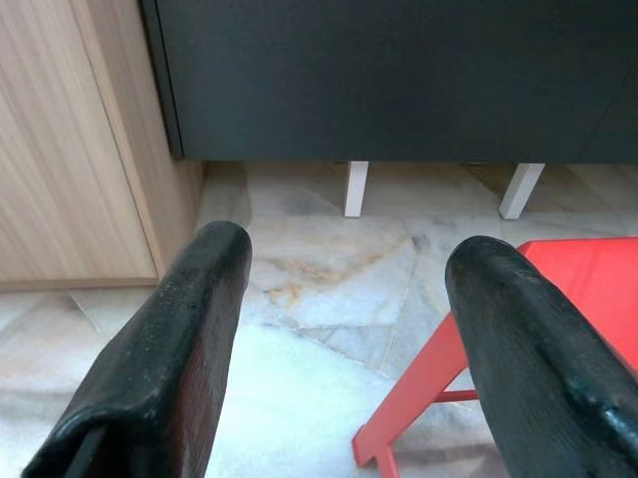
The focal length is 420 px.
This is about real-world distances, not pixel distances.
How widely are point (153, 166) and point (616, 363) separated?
68.4 centimetres

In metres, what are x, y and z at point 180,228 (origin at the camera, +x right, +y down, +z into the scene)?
(-0.273, -0.021, 0.823)

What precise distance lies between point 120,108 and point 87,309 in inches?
17.24

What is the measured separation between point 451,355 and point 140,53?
578 mm

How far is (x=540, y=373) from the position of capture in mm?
65

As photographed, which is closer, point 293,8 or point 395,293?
point 293,8

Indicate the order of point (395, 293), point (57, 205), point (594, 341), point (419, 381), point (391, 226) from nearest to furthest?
point (594, 341) → point (419, 381) → point (57, 205) → point (395, 293) → point (391, 226)

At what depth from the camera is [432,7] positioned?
0.63 meters

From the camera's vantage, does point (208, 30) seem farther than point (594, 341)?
Yes

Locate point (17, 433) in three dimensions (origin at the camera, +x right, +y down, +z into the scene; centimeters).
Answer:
(-44.9, 29.1, 62.5)

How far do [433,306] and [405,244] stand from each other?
7.14 inches

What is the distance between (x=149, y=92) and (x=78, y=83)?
15.9 centimetres

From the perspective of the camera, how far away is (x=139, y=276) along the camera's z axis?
73.5 centimetres

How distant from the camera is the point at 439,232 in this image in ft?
3.38

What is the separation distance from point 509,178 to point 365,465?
3.049 ft

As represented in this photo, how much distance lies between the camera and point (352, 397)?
2.310 feet

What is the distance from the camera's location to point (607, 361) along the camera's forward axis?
0.06 meters

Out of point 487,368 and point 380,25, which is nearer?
point 487,368

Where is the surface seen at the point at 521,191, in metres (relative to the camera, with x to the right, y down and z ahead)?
(0.489, -0.115, 1.012)

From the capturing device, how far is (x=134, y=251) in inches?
27.28

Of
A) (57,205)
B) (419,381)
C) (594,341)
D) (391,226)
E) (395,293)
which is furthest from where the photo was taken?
(391,226)

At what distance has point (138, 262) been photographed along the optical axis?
70.9 cm

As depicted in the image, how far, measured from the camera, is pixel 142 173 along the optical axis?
0.61 m
